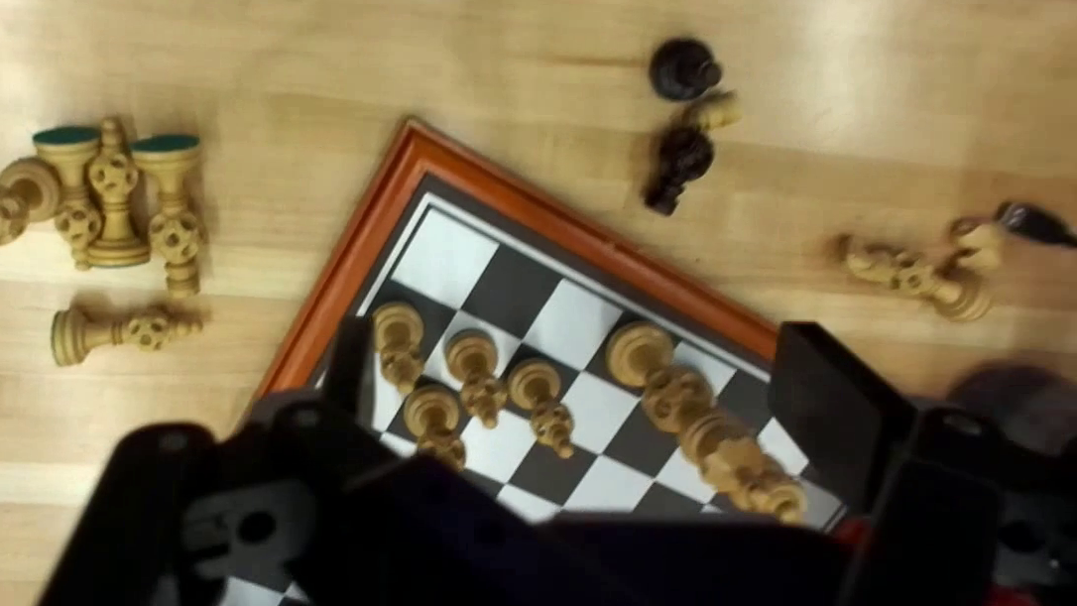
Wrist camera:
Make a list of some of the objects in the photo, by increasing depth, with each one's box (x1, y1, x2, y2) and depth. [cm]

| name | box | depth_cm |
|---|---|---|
| light wooden chess piece | [33, 126, 103, 270] | 32.7 |
| light wooden chess piece | [606, 323, 807, 523] | 33.3 |
| light wooden chess piece | [87, 118, 151, 268] | 33.4 |
| light wooden chess piece | [133, 135, 206, 299] | 34.8 |
| light wooden chess piece | [51, 308, 202, 366] | 35.2 |
| dark wooden chess piece | [649, 39, 722, 101] | 36.1 |
| dark wooden chess piece | [645, 128, 714, 216] | 36.4 |
| light wooden chess piece | [681, 91, 741, 132] | 36.8 |
| light wooden chess piece | [445, 330, 508, 428] | 37.7 |
| light wooden chess piece | [508, 359, 574, 458] | 38.5 |
| light wooden chess piece | [842, 237, 992, 321] | 41.1 |
| light wooden chess piece | [950, 218, 1005, 275] | 41.4 |
| dark wooden chess piece | [997, 201, 1077, 248] | 41.7 |

